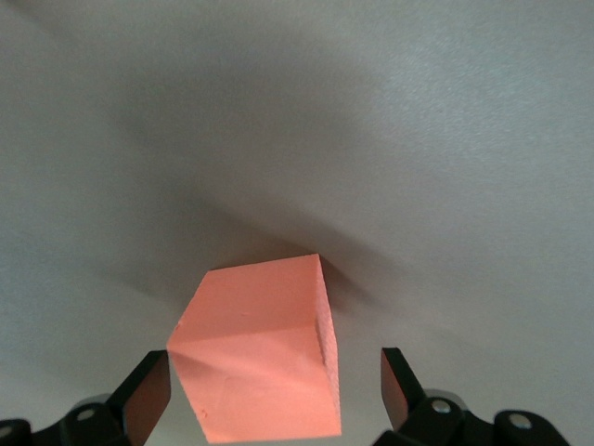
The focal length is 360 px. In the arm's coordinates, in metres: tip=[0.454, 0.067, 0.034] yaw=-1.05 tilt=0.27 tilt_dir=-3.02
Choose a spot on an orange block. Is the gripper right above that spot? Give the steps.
Orange block: pixel (259, 358)
Spot straight below the gripper: (275, 355)
Offset right in the image ≈ -0.003 m
Offset up in the image ≈ 0.015 m
Image right, in the arm's axes = (cos(yaw), sin(yaw)) = (cos(-1.05), sin(-1.05)) = (0.498, -0.867)
Image up, in the arm's axes = (-sin(yaw), cos(yaw)) = (0.867, 0.498)
Move = offset right * image right + offset up * image up = -0.003 * (0.498, -0.867) + 0.015 * (0.867, 0.498) = (0.012, 0.010) m
Goal = tip + move = (0.454, 0.067) + (0.012, 0.010) = (0.466, 0.077) m
Length of the move = sqrt(0.012^2 + 0.010^2) = 0.016 m
Lined up (within 0.02 m)? 0.016 < 0.02, so yes
